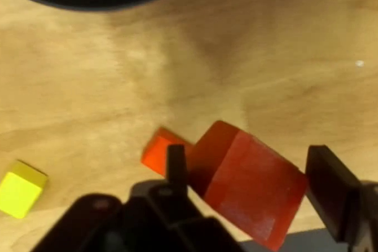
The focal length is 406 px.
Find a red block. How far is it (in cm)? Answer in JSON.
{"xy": [255, 184], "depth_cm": 15.1}
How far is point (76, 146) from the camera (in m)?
0.317
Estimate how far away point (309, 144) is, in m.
0.320
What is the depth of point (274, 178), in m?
0.153
